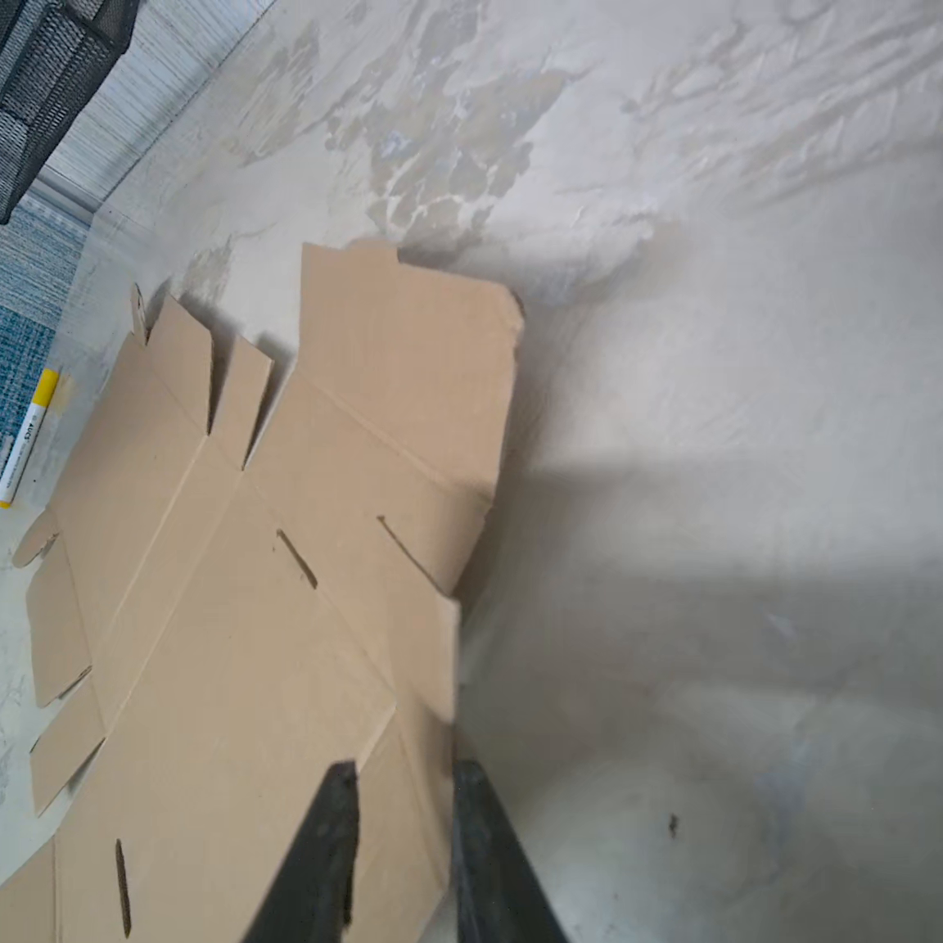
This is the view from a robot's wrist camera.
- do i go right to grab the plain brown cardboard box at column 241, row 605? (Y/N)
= N
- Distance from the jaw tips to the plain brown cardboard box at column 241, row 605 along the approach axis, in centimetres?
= 12.4
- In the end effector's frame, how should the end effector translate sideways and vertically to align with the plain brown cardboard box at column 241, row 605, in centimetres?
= 7.0 left / 5.8 down
